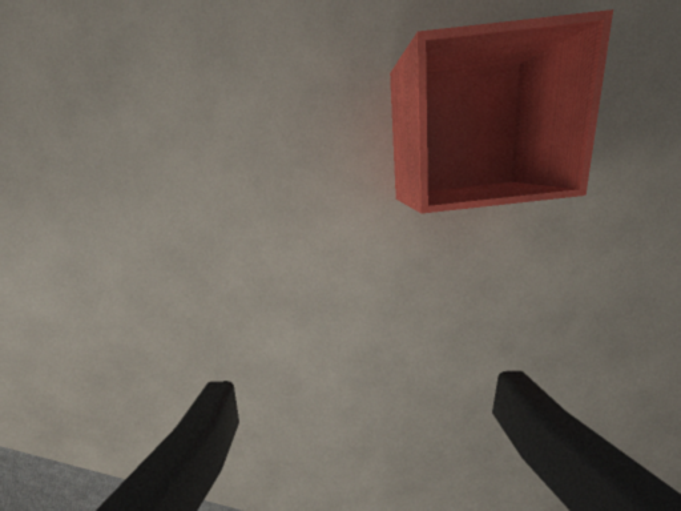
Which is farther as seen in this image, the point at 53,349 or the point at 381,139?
the point at 53,349

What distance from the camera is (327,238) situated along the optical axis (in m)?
0.29

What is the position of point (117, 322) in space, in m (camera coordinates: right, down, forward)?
(-0.232, 0.070, 0.306)

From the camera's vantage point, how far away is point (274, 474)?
378 millimetres

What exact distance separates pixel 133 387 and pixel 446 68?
0.45 meters

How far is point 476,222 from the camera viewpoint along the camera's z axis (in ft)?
0.94

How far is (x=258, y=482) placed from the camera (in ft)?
1.25

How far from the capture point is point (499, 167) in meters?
0.27

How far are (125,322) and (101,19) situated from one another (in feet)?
0.88

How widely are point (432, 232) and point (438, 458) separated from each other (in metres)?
0.30

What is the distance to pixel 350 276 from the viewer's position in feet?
0.98

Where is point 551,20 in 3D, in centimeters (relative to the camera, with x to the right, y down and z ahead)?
(12.0, -13.3, 16.7)

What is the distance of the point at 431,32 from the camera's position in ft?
0.55

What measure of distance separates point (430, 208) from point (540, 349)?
0.25 meters

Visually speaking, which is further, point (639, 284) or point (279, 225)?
point (639, 284)

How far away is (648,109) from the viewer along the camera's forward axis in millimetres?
259

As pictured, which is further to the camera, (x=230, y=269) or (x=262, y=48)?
(x=230, y=269)
